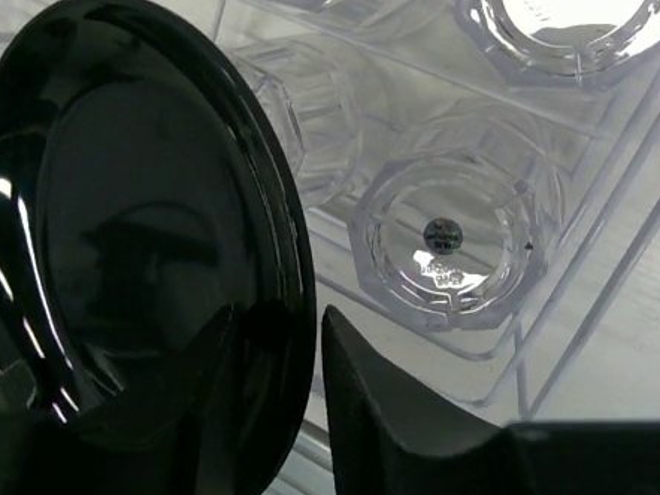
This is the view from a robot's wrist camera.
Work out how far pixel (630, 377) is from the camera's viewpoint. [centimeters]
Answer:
30.2 cm
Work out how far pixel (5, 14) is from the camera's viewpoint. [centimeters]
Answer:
38.1 cm
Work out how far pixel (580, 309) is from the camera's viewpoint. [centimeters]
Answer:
30.1 cm
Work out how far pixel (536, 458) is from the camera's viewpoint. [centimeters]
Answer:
3.4 cm
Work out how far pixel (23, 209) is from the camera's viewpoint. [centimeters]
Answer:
19.6 cm
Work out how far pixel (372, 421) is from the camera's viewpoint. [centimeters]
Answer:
7.7 cm
